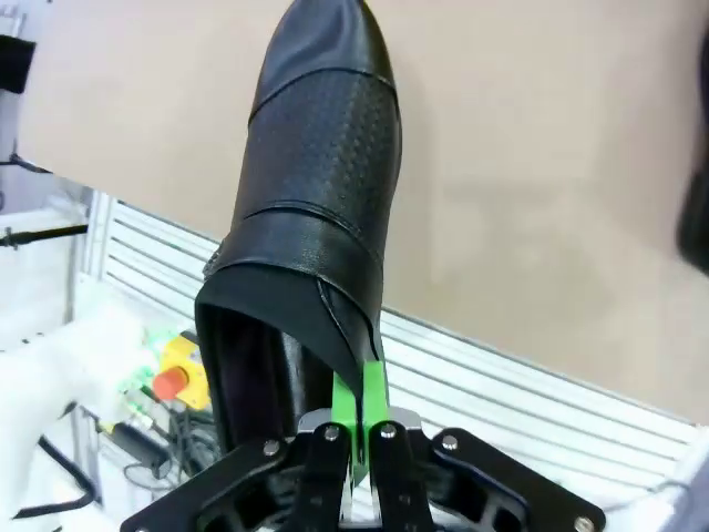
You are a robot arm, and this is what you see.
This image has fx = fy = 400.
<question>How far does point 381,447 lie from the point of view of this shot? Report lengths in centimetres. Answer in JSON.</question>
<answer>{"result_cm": 9.6}</answer>
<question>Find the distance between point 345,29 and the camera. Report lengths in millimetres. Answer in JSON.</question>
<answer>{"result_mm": 162}</answer>
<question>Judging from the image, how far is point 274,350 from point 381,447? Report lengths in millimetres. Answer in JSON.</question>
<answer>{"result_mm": 86}</answer>
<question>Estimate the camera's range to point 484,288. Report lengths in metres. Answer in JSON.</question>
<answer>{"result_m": 0.310}</answer>
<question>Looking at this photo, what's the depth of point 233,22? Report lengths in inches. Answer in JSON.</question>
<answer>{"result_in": 12.2}</answer>
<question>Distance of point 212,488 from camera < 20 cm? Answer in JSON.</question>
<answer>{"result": true}</answer>
